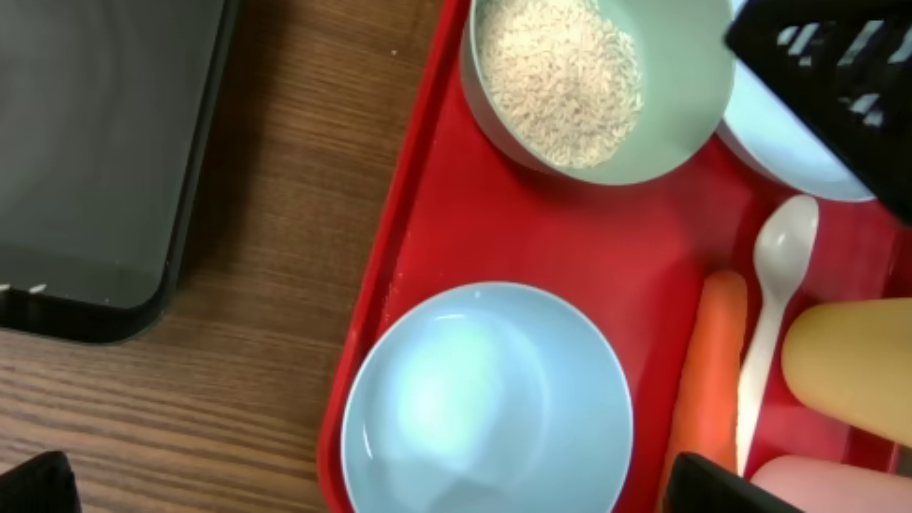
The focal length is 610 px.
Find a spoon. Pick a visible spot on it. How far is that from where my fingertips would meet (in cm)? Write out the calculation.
Where the fingertips would meet: at (368, 484), depth ~ 9.5 cm
Spoon: at (783, 246), depth ~ 30.4 cm
Ahead = object depth - fingertip depth = 30.4 - 9.5 = 20.9 cm
Right of the fingertips ~ 20.7 cm
Down from the fingertips ~ -4.6 cm
Total distance = sqrt(ahead**2 + right**2 + down**2) = sqrt(20.9**2 + 20.7**2 + (-4.6)**2) = 29.8 cm
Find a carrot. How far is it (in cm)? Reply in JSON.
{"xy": [705, 407], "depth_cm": 28.0}
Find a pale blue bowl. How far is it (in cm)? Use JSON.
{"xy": [489, 409], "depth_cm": 27.7}
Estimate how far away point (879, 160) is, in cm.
14.4
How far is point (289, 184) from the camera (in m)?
0.265
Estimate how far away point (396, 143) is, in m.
0.275
